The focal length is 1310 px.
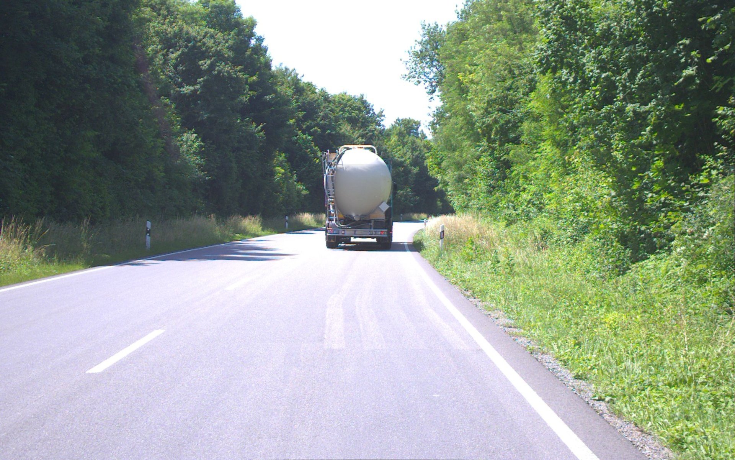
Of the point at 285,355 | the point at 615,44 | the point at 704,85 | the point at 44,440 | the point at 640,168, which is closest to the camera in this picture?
the point at 44,440

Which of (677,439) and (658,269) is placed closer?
(677,439)

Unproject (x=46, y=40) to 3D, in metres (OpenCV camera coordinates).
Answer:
(-10.37, -5.99, 42.73)

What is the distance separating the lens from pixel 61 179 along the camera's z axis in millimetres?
46368

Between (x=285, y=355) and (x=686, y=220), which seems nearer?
(x=285, y=355)

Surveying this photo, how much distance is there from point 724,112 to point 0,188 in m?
24.1

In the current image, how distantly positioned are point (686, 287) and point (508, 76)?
39818 mm

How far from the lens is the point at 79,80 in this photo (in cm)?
4495

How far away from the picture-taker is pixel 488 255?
34.1m

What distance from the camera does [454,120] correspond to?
251 feet

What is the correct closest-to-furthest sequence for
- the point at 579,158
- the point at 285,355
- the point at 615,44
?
the point at 285,355 < the point at 615,44 < the point at 579,158

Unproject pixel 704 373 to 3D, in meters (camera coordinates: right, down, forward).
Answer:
(3.17, 1.38, 12.27)

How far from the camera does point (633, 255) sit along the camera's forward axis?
2705 cm

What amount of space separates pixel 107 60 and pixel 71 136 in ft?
16.6

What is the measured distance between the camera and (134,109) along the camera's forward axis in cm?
5167

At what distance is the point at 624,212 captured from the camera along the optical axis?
28.1 metres

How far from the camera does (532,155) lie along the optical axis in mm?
53957

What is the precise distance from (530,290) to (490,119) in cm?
3885

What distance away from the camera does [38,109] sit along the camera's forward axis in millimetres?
43192

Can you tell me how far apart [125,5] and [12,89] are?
1115cm

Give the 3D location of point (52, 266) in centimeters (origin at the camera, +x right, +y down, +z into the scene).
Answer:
(-698, 91, 2929)

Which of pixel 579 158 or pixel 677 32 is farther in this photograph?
pixel 579 158

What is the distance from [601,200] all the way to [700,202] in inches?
385
